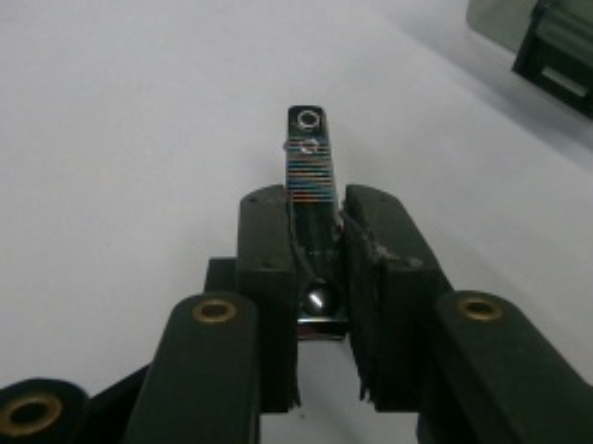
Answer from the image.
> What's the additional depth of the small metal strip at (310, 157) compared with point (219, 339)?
5.1 centimetres
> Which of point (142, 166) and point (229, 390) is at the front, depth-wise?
point (229, 390)
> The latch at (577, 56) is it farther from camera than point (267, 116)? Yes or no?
no
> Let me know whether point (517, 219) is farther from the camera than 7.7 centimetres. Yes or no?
yes
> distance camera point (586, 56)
12.6 centimetres
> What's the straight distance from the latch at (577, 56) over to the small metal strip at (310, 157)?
6.9 centimetres
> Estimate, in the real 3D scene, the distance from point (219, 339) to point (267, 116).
9.7 centimetres
